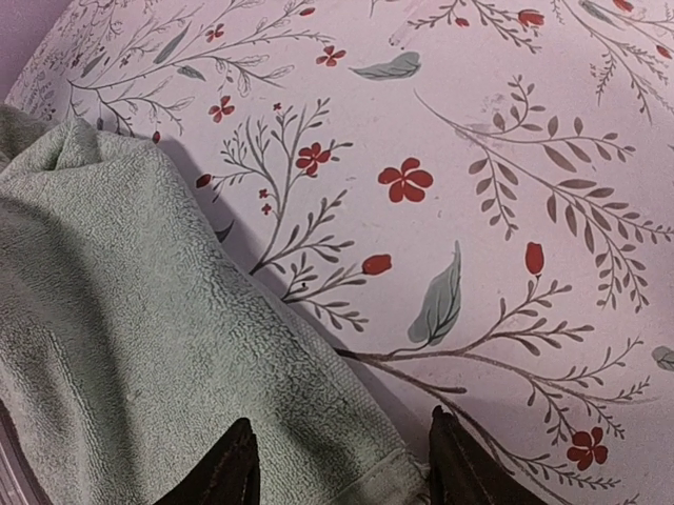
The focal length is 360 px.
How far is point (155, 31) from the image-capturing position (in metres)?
0.194

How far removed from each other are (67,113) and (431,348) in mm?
300

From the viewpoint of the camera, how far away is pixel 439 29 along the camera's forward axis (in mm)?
124

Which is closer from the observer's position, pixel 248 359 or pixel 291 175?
pixel 248 359

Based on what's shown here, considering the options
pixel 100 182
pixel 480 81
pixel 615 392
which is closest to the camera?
pixel 615 392

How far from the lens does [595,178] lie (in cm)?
9.4

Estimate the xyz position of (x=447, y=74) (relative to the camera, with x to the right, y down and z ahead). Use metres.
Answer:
(0.040, -0.065, 0.118)

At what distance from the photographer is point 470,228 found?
105 millimetres

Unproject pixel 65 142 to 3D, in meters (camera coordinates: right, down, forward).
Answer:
(-0.148, -0.058, 0.150)

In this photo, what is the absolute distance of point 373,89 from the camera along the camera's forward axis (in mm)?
126

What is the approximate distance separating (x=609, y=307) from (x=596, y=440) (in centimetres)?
4.1

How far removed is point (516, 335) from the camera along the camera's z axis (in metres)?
0.094

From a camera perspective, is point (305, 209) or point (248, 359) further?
point (305, 209)

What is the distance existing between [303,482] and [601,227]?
12.1 cm

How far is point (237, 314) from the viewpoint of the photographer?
10.7 cm

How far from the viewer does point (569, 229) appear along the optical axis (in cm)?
9.5

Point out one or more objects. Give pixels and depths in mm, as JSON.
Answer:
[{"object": "hem", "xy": [381, 480], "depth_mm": 90}]

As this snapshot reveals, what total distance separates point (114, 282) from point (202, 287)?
54 millimetres
